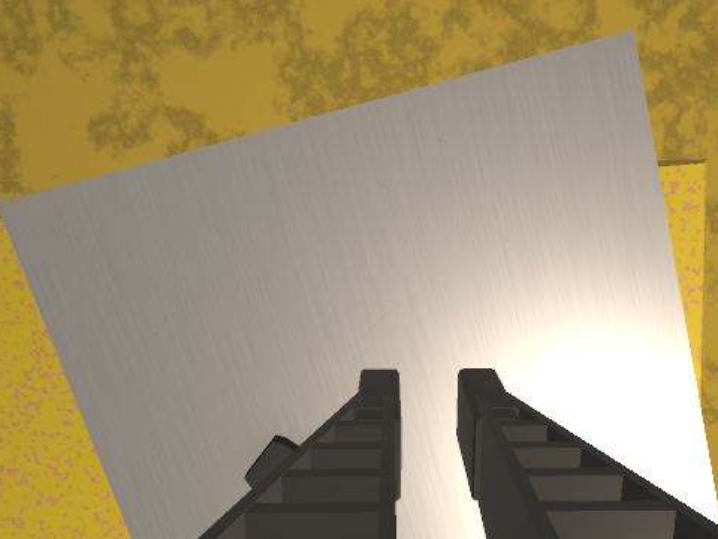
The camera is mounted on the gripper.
Which is nearest the camera out of the spot at pixel (144, 478) and the spot at pixel (627, 93)? The spot at pixel (627, 93)
What's the distance from my viewpoint to the spot at pixel (485, 196)? 29.8 cm
Of the two, the spot at pixel (157, 0) and the spot at pixel (320, 288), which one is farther back? The spot at pixel (157, 0)
I'd like to know the distance between the spot at pixel (485, 196) and the spot at pixel (157, 0). 101.6 cm
Where along the depth axis is the spot at pixel (645, 201), counting from the camera? 29.5 cm
So how far away from us is the spot at pixel (575, 134) in this picture? 29.1 cm
In the actual world, the spot at pixel (144, 478) is how far from the spot at pixel (627, 93)? 34.0 cm
